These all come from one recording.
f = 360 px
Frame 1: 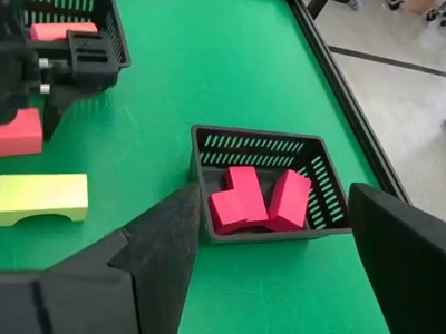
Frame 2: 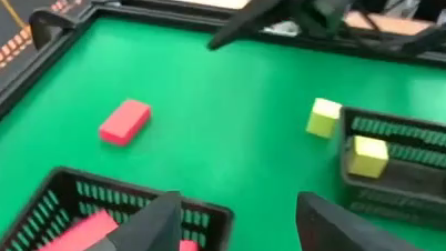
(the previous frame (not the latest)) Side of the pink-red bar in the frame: left.
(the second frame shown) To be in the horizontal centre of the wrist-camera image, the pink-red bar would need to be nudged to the right.
